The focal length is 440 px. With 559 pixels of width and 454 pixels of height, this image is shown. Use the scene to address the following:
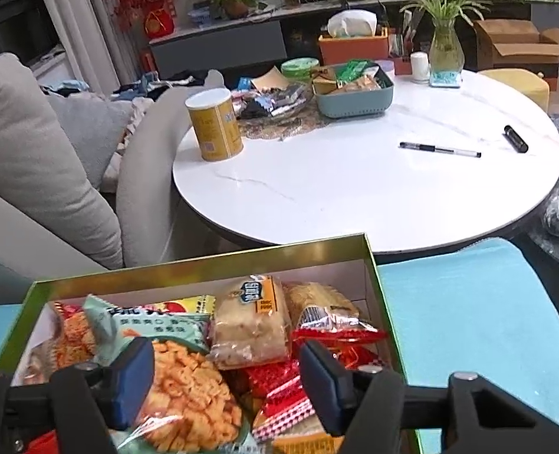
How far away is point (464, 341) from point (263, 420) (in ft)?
0.555

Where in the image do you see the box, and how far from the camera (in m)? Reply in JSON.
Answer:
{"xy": [384, 317], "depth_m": 0.259}

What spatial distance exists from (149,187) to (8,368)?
492 millimetres

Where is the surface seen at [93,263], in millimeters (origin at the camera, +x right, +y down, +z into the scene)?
(-271, 52, 599)

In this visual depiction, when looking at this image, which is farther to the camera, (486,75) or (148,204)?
(486,75)

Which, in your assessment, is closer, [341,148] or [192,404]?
[192,404]

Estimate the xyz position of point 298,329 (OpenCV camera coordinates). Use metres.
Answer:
(0.011, 0.059, 0.247)

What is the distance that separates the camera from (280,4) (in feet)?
6.775

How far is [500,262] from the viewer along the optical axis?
1.173 ft

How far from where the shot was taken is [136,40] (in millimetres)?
2148

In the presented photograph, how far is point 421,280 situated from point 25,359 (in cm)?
33.2

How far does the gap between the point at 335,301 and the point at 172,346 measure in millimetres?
108

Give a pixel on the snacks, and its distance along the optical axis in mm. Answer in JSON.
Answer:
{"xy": [187, 394], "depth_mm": 207}

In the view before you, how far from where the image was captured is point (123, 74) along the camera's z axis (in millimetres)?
2184

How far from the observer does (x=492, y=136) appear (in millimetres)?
719

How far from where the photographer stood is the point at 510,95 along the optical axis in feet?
2.796

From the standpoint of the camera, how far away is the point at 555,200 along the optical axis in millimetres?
614

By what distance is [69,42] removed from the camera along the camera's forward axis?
1868mm

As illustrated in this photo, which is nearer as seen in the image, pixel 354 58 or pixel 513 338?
pixel 513 338
